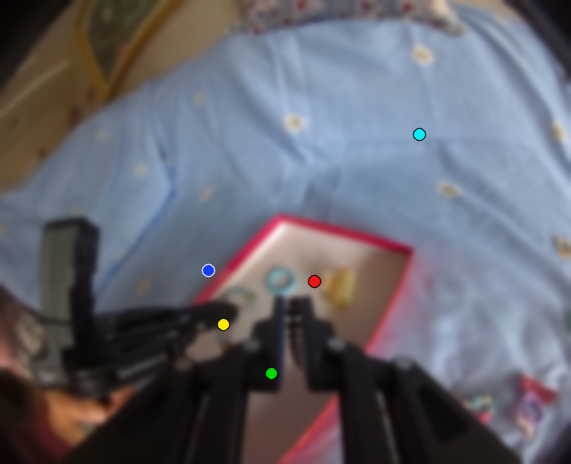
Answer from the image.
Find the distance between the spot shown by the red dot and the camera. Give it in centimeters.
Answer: 26.6 cm.
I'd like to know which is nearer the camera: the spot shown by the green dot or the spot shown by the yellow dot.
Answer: The spot shown by the green dot.
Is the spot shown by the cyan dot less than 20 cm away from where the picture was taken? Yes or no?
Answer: No.
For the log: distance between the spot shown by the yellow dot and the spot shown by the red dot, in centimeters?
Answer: 13.2 cm.
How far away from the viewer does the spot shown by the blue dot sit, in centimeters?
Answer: 34.1 cm.
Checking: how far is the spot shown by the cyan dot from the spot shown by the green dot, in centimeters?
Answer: 43.0 cm.
